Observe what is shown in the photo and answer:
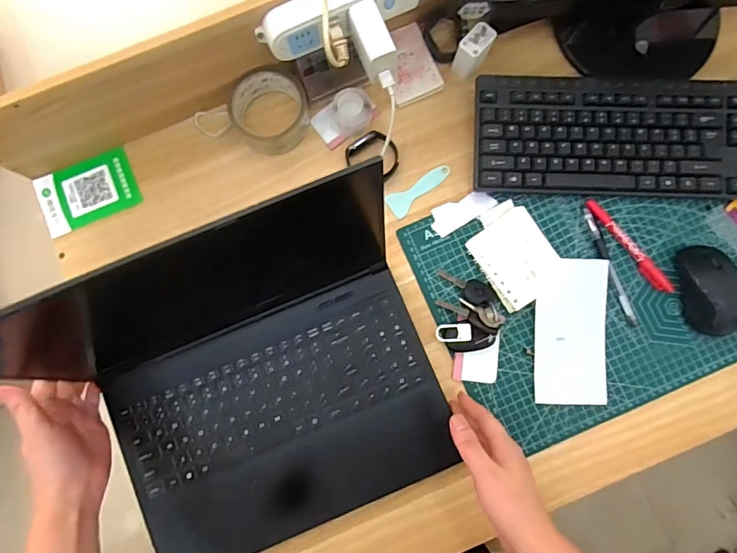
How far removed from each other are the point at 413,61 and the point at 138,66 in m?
0.320

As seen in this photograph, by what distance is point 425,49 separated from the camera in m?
0.547

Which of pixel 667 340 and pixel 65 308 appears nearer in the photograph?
pixel 65 308

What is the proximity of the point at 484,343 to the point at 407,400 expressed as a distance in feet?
0.362

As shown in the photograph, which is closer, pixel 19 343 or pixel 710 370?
pixel 19 343

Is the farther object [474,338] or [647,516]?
[647,516]

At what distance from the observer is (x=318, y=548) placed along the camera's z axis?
19.85 inches

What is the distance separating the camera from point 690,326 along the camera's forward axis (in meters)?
0.529

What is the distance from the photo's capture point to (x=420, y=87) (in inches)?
21.46

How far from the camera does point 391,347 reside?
1.662ft

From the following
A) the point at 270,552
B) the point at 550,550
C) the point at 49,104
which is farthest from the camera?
the point at 270,552

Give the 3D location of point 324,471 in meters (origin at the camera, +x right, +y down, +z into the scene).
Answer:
(-0.051, 0.220, 0.506)

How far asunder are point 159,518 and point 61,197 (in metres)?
0.396

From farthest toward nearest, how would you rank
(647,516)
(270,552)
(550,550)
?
(647,516) → (270,552) → (550,550)

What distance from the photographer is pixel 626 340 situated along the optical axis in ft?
1.735

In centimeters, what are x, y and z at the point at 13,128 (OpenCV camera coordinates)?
(-36.5, -15.2, 43.6)

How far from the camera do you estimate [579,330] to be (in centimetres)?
52.2

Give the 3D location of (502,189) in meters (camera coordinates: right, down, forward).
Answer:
(0.159, -0.104, 0.524)

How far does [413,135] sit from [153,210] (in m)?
0.334

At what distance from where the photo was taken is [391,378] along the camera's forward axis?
50.4cm

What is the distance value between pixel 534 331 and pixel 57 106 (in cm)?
57.7

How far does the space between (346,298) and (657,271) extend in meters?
0.366

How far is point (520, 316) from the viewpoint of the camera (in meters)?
0.529
